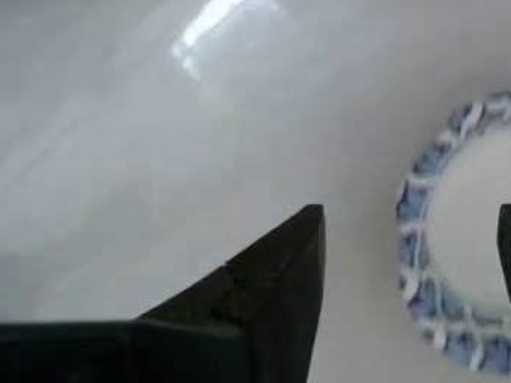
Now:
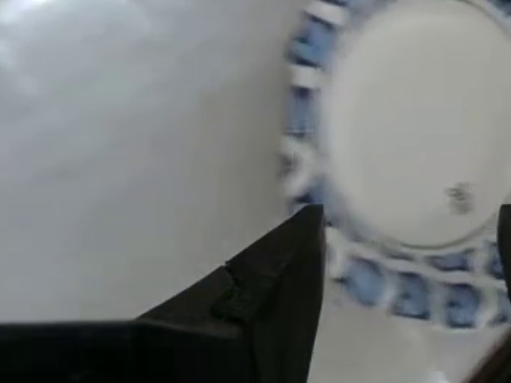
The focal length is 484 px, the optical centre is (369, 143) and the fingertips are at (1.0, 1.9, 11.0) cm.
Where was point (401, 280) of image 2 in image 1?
[487, 345]
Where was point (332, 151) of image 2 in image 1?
[435, 232]
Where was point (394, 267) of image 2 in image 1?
[481, 335]
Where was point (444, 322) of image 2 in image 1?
out of view
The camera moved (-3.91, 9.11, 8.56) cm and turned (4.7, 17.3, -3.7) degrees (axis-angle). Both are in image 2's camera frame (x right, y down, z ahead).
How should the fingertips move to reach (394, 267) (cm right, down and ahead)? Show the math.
In image 1: (481, 335)
Lens distortion: small
Without the rotation = (481, 335) rotated by (-4.7, -17.3, 3.7) degrees = (320, 381)
Parallax in y = 381 − 267 = 114 px
Pixels from centre = 381 − 143 = 238 px
Depth = (focal length × move down − pixels from centre × move ahead) ÷ parallax = (484 × 9.11 − 238 × 8.56) ÷ 114 = (4409.24 − 2037.28) ÷ 114 = 2371.96 ÷ 114 = 20.8 cm
Right of the camera = (x − centre x) × depth ÷ focal length = (394 − 369) × 20.8 ÷ 484 = 1.1 cm
Down from the camera = (y − centre y) × depth ÷ focal length = (267 − 143) × 20.8 ÷ 484 = 5.3 cm
Offset = (right, down, depth) − fingertips = (1.1, 5.3, 20.8) − (1.0, 1.9, 11.0) = (0.1, 3.4, 9.8) cm
Is that point where the fingertips would close? no
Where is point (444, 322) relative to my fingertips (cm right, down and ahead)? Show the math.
In image 1: out of view, so can't triangulate
Depth ≈ 21.8 cm
Right of the camera = (x − centre x) × depth ÷ focal length = (444 − 369) × 21.8 ÷ 484 = 3.4 cm
Down from the camera = (y − centre y) × depth ÷ focal length = (322 − 143) × 21.8 ÷ 484 = 8.1 cm
Offset = (right, down, depth) − fingertips = (3.4, 8.1, 21.8) − (1.0, 1.9, 11.0) = (2.4, 6.2, 10.8) cm
Is that point where the fingertips would close? no
